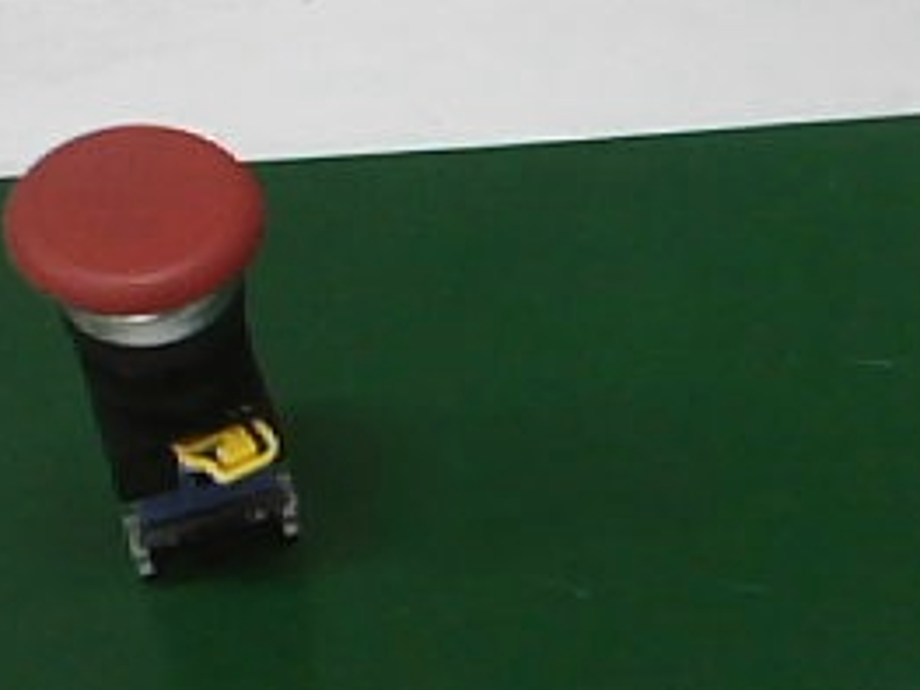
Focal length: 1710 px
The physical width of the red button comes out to 3.8 cm.
